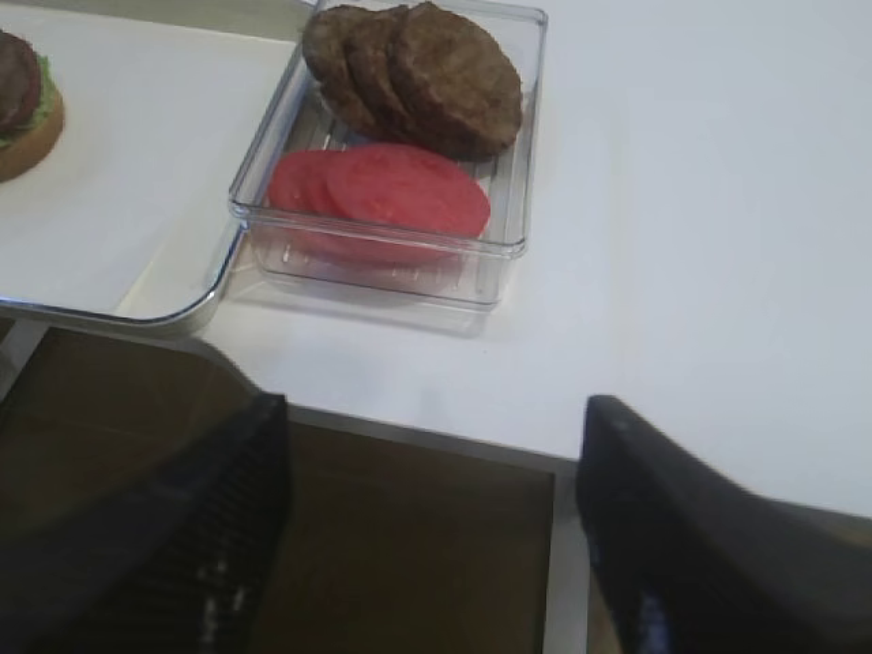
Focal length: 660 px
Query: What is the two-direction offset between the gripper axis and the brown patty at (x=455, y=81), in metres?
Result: right by 0.011 metres; up by 0.048 metres
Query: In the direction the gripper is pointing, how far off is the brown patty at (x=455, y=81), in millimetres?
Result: approx. 280 millimetres
